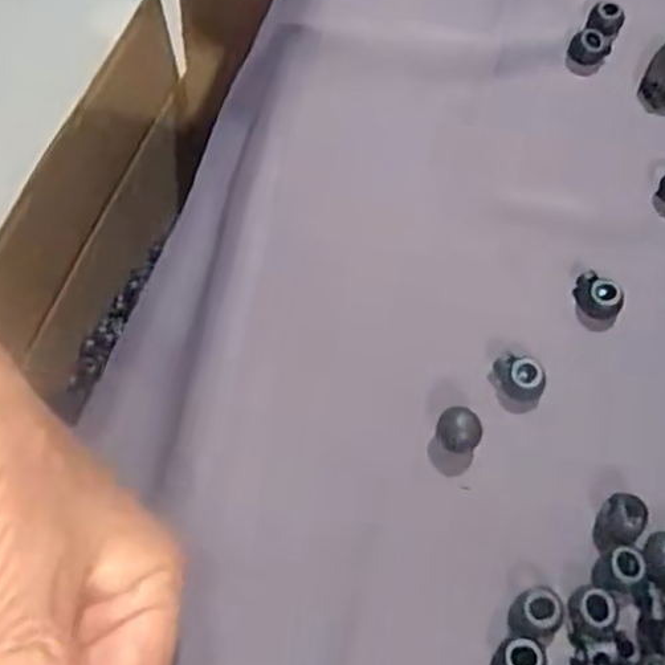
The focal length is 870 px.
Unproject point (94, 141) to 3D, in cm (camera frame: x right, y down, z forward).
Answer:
(-20.1, -16.3, 73.7)

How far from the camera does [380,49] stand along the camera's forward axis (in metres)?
0.380

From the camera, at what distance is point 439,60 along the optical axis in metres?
0.376

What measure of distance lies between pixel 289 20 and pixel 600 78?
14.4 centimetres

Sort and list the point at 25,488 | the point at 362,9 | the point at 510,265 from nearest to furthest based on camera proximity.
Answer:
the point at 25,488, the point at 510,265, the point at 362,9

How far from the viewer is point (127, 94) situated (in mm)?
715

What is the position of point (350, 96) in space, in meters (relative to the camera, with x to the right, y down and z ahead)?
(0.008, -0.104, 0.374)

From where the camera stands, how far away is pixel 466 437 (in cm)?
30.2

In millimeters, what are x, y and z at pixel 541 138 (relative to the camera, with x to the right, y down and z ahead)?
(89, -83, 363)

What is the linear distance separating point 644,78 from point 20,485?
0.301m

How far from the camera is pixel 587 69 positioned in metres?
0.380

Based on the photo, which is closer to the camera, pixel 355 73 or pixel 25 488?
pixel 25 488

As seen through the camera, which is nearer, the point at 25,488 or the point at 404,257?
the point at 25,488

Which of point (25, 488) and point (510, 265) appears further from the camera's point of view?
point (510, 265)

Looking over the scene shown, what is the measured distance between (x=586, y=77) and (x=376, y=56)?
9.5 cm

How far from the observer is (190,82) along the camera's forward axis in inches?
30.37

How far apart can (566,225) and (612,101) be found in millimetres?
70

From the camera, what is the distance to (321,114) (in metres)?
0.374

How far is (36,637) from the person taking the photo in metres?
0.203

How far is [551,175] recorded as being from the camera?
14.06 inches

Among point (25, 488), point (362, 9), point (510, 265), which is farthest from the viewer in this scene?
point (362, 9)

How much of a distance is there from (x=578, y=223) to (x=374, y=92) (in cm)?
10.5

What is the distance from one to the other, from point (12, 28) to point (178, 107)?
19.17 inches
